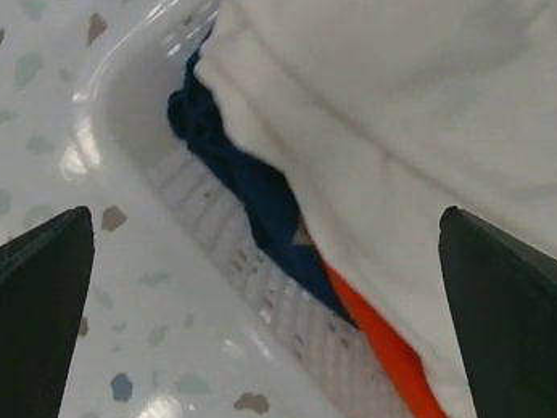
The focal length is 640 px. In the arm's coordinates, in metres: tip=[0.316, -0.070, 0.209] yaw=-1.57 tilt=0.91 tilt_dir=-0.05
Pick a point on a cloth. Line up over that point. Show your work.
Cloth: pixel (259, 187)
Where the gripper would land: (247, 197)
Offset right in the picture ≈ 0.006 m
Offset up in the picture ≈ 0.005 m
Picture right, in the arm's axes = (cos(yaw), sin(yaw)) = (cos(-1.57), sin(-1.57)) = (0.001, -1.000)
Picture up, in the arm's axes = (-sin(yaw), cos(yaw)) = (1.000, 0.001)
Move = offset right * picture right + offset up * picture up = 0.006 * (0.001, -1.000) + 0.005 * (1.000, 0.001) = (0.005, -0.006) m
New position = tip + move = (0.316, -0.070) + (0.005, -0.006) = (0.321, -0.076) m
Length of the move = sqrt(0.005^2 + (-0.006)^2) = 0.008 m
Lined up before moving (within 0.02 m)? 0.008 < 0.02, so yes
